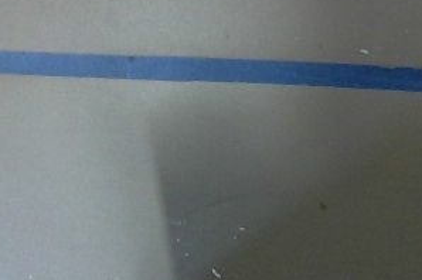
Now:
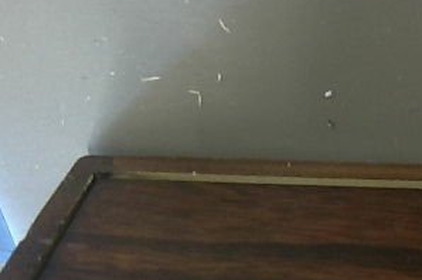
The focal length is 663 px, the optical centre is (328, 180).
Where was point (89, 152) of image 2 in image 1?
out of view
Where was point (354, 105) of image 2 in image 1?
out of view
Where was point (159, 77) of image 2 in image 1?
out of view
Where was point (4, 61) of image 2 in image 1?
out of view
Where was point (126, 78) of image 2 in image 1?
out of view
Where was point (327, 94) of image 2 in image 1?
out of view
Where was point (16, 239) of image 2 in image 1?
out of view
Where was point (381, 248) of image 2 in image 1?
out of view
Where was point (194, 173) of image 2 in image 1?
out of view
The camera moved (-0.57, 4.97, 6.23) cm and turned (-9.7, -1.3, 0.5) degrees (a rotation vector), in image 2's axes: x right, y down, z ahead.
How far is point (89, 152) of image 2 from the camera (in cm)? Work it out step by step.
Match in image 1: out of view, so can't triangulate
Estimated depth ~ 29.8 cm
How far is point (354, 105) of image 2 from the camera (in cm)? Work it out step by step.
Match in image 1: out of view, so can't triangulate
Estimated depth ~ 26.8 cm
